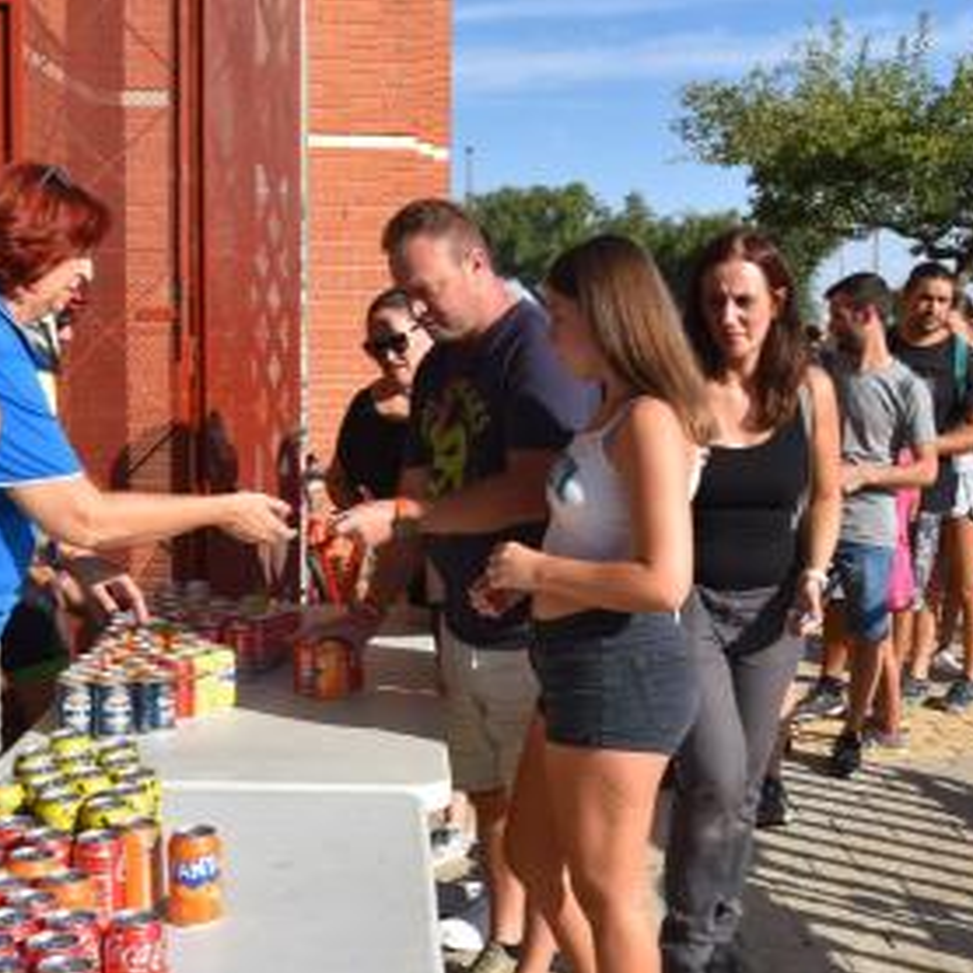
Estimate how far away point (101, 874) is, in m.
2.420
